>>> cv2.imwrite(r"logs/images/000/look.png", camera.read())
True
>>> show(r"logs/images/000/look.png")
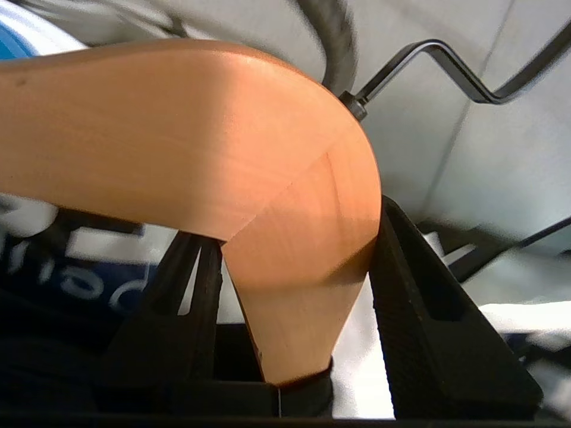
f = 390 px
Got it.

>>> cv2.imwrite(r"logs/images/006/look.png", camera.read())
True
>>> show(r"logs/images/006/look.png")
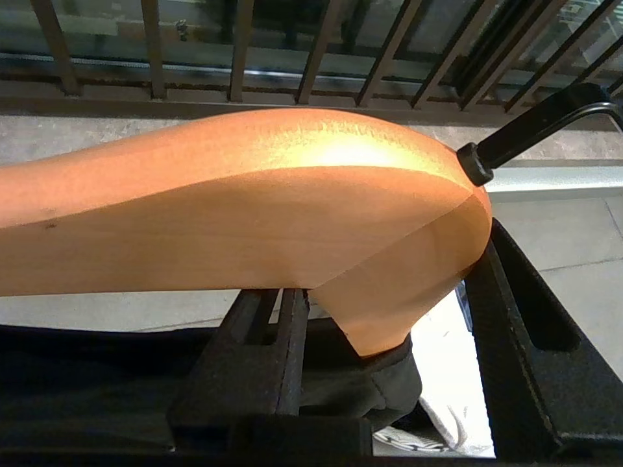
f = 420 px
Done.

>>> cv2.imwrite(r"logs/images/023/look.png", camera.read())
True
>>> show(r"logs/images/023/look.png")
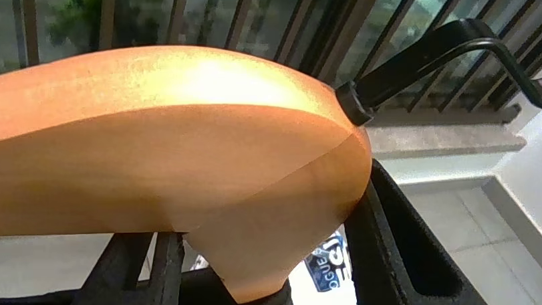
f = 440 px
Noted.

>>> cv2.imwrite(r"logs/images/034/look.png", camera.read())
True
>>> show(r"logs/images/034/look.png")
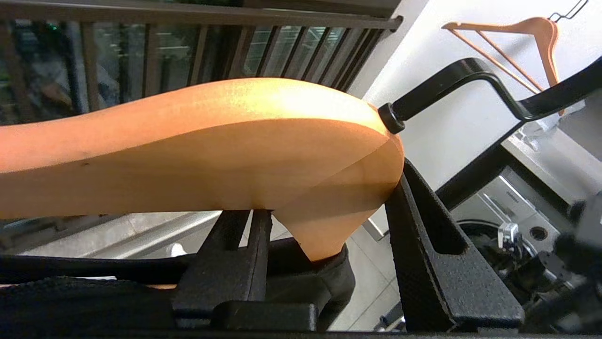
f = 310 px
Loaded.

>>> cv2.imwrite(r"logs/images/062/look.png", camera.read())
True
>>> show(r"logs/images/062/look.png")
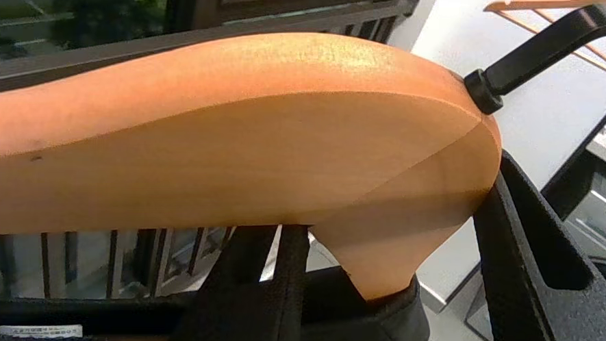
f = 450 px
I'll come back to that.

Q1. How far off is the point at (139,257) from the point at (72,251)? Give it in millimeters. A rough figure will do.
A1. 236

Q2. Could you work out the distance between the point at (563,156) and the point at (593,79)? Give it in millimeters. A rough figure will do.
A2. 233

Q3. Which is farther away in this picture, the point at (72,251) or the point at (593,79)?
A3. point at (593,79)

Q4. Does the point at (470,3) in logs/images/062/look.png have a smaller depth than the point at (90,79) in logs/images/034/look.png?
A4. No.

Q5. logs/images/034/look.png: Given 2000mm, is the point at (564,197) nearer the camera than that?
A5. Yes.

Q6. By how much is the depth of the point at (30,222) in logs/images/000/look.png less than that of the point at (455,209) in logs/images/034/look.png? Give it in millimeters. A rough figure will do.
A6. 1289

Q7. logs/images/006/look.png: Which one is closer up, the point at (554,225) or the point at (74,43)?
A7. point at (74,43)

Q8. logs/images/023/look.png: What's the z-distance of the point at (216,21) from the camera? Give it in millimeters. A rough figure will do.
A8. 895

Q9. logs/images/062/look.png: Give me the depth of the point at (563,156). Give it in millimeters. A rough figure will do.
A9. 1223

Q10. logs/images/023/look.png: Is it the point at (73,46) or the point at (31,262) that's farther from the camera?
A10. point at (31,262)

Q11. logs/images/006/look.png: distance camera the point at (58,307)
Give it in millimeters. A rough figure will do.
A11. 897

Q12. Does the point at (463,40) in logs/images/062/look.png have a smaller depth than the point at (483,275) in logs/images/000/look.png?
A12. No.

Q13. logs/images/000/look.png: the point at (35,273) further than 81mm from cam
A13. Yes.

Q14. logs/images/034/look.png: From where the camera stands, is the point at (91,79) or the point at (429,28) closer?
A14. point at (91,79)

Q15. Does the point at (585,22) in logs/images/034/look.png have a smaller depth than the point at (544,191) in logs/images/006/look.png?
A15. Yes.

